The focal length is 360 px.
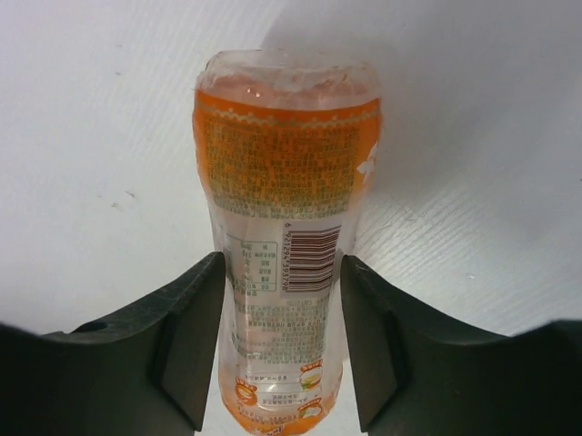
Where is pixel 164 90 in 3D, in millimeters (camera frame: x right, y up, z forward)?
(-60, 61, 171)

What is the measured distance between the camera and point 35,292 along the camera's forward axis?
0.905ft

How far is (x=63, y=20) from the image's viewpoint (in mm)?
170

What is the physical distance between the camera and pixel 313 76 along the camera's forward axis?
11.2 cm

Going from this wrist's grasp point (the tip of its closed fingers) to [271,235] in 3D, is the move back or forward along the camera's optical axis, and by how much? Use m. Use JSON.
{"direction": "back", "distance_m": 0.026}

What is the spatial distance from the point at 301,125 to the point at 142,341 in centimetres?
7.2

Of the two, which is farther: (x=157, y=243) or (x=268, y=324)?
(x=157, y=243)

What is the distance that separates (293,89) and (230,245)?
58 millimetres

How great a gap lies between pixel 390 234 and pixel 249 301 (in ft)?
0.250

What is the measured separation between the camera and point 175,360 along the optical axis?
0.274 feet

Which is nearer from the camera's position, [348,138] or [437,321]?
[437,321]

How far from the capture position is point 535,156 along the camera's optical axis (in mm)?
139

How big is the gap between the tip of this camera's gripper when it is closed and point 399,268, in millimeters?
64

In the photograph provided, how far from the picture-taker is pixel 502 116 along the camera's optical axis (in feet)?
0.448

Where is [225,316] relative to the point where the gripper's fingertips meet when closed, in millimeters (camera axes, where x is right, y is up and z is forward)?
(-24, -23, 1)

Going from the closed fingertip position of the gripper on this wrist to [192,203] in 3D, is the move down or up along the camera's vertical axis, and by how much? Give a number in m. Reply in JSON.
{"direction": "up", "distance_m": 0.026}

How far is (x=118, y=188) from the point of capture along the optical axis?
20.6cm

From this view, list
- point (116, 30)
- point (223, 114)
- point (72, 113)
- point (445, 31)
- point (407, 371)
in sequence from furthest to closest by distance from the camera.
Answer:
point (72, 113) > point (116, 30) > point (445, 31) > point (223, 114) > point (407, 371)

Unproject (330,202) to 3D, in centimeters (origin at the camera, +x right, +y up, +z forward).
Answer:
(1.4, 0.5, 12.1)

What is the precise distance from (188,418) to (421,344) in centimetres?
6.8

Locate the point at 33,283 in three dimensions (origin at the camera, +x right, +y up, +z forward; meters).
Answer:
(-0.197, -0.052, 0.272)

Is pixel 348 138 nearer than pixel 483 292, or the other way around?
pixel 348 138

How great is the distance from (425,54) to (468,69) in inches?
0.68

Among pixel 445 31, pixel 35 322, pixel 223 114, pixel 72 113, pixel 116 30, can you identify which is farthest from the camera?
pixel 35 322

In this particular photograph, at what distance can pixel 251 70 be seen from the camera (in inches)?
4.52

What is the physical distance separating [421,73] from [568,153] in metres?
0.064

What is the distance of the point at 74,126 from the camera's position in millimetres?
196
